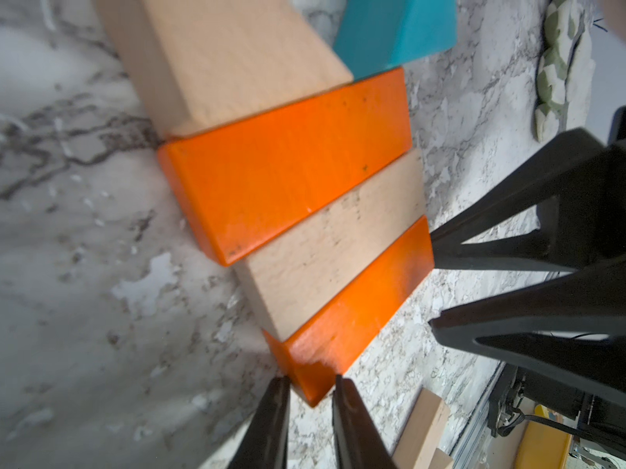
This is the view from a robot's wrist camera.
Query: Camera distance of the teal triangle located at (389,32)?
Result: 7.6 centimeters.
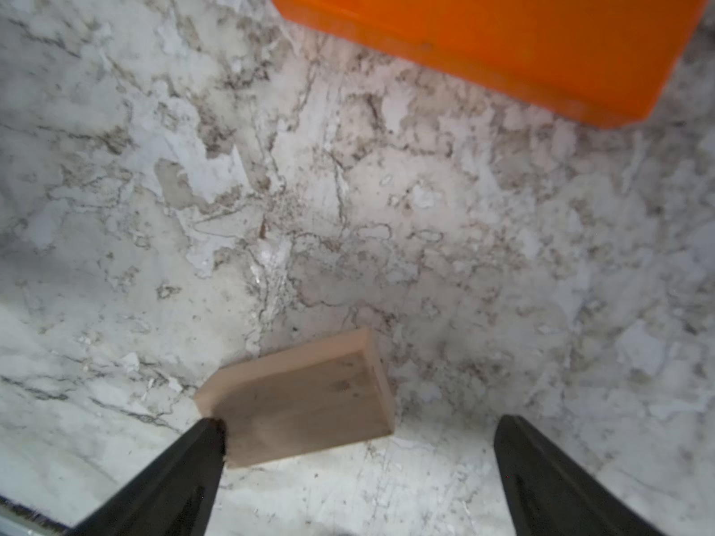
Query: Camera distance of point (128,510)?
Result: 6.3 centimeters.
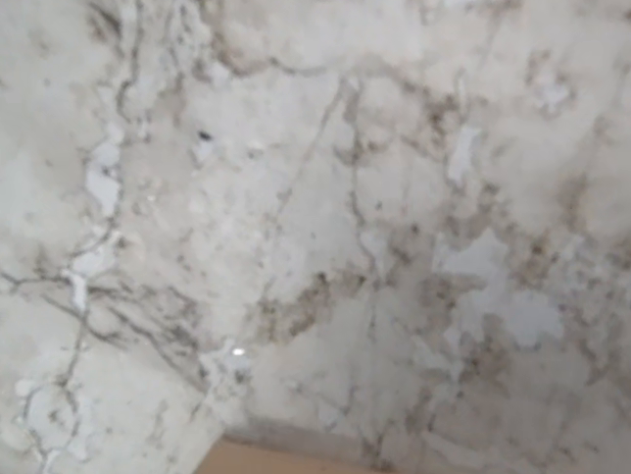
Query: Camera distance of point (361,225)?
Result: 8.7 centimeters.
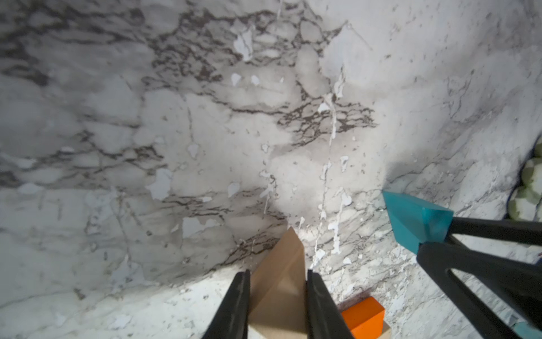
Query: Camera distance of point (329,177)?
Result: 11.9 centimeters.
